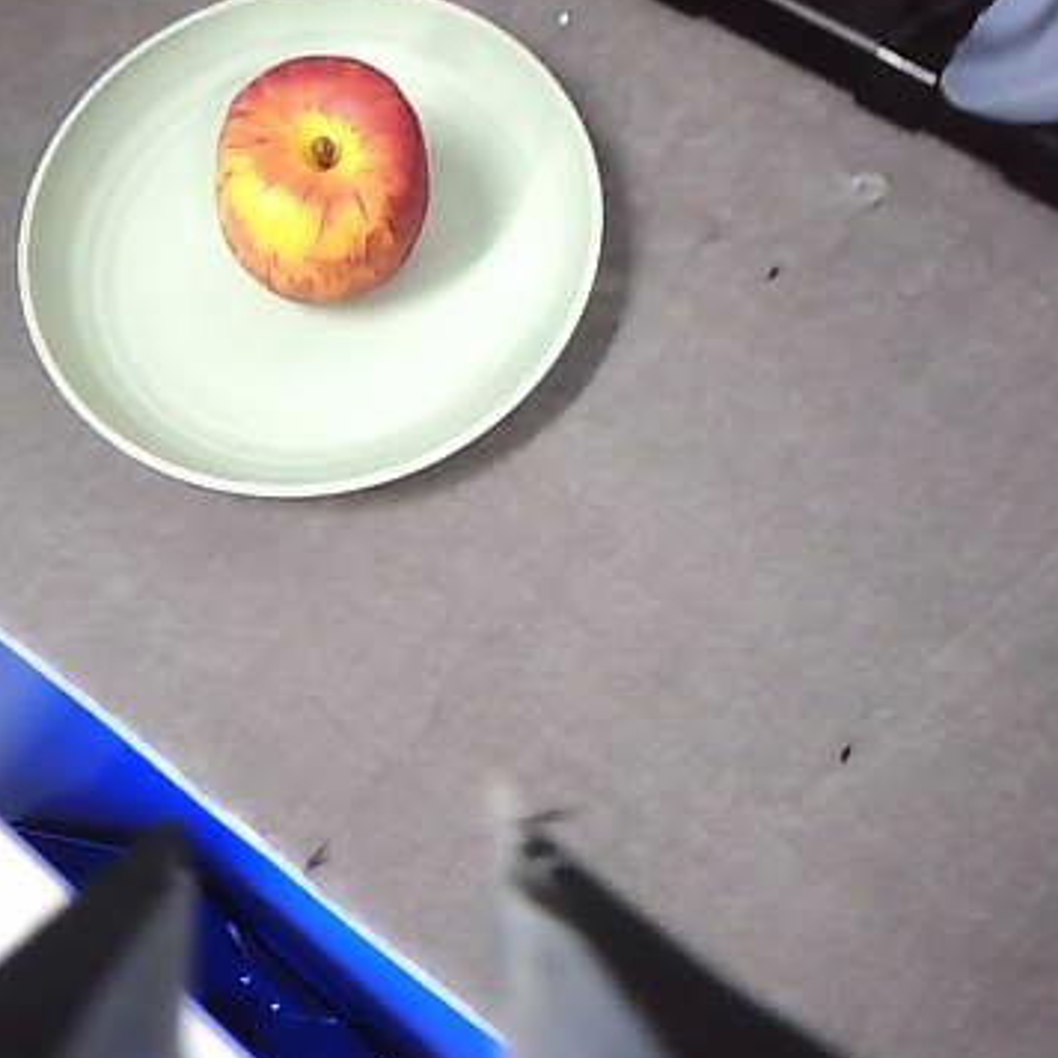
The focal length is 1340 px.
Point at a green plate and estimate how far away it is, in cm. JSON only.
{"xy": [494, 271], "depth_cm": 46.0}
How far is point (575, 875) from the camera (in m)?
0.117
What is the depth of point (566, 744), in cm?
41.4
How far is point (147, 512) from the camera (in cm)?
45.5
